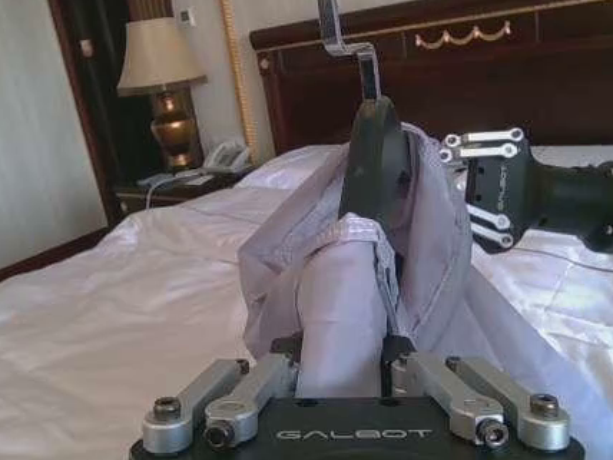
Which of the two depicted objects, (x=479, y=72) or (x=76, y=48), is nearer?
(x=479, y=72)

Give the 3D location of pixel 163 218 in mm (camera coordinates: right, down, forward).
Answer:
(-457, -37, 1814)

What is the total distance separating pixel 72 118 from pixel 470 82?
2.807 meters

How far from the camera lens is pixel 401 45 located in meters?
2.114

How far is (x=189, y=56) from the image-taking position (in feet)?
8.766

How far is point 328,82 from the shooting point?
238.0cm

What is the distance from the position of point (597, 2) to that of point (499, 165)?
1.602m

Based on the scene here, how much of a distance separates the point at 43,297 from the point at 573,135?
5.574 ft

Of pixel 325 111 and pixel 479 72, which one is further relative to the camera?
pixel 325 111

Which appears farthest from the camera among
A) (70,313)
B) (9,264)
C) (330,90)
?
(9,264)

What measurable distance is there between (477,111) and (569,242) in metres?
1.022

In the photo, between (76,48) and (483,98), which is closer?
(483,98)

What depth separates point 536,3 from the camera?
69.92 inches

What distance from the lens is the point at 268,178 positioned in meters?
2.168

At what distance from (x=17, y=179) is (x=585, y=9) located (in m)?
3.270

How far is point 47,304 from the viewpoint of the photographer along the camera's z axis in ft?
4.655

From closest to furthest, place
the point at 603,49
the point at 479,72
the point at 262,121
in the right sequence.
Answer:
the point at 603,49 → the point at 479,72 → the point at 262,121

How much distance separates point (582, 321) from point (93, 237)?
362.4 centimetres

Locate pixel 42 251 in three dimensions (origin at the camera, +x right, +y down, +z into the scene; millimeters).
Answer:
(-1744, 141, 3715)

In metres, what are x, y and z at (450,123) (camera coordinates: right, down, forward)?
(0.540, -0.399, 2.112)

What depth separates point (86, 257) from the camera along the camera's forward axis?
1.797 meters

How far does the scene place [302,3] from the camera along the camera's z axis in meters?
2.382

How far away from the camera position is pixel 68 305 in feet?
4.525
